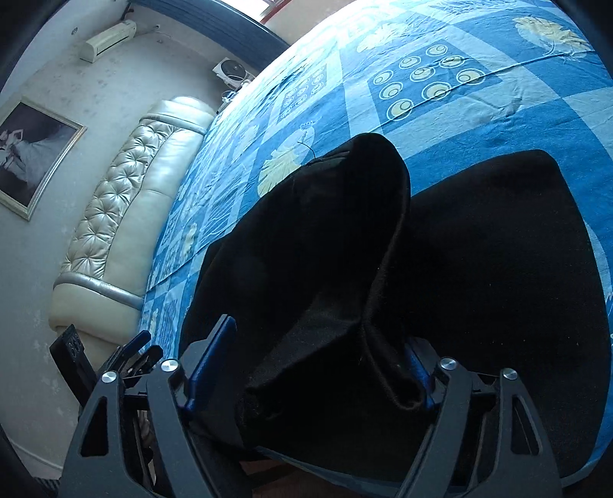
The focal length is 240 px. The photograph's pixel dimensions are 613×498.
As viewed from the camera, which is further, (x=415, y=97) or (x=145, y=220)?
(x=145, y=220)

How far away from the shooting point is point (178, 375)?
0.062 meters

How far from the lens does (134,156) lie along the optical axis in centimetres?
109.8

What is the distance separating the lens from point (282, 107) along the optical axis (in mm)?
441

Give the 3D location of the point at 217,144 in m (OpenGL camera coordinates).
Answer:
(-0.416, 0.495, -0.902)

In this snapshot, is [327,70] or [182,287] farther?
[182,287]

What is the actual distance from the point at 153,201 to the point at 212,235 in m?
0.999

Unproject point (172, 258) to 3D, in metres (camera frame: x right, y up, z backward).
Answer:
(-0.461, -0.009, -0.686)

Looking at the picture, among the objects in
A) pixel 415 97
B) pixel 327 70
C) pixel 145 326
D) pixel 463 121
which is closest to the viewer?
pixel 463 121

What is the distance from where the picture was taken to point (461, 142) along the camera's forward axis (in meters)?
0.140

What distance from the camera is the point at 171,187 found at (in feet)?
3.883

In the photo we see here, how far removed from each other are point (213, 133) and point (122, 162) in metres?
0.640

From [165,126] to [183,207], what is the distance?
0.926 metres

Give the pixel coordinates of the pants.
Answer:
[478, 268]

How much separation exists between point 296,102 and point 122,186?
125.4 centimetres

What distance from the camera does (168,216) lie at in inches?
43.93

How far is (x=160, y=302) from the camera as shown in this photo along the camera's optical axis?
641mm

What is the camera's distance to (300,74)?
1.590ft
